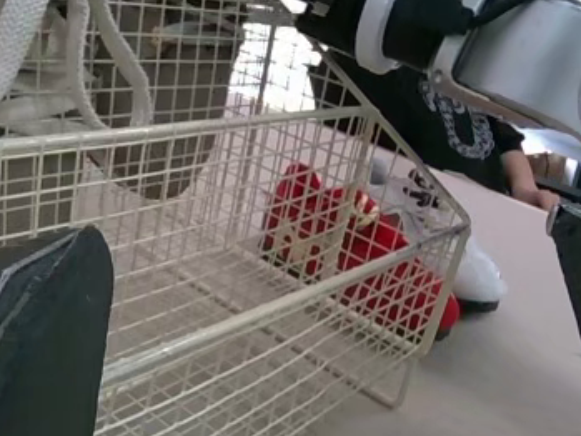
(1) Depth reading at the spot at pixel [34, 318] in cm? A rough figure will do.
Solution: 7 cm.
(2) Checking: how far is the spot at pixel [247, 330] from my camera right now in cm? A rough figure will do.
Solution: 22 cm.
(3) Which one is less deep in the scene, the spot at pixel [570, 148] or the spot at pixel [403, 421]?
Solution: The spot at pixel [570, 148].
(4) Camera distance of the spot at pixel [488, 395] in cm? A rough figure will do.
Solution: 38 cm.
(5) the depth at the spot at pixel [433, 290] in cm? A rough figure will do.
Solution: 37 cm.
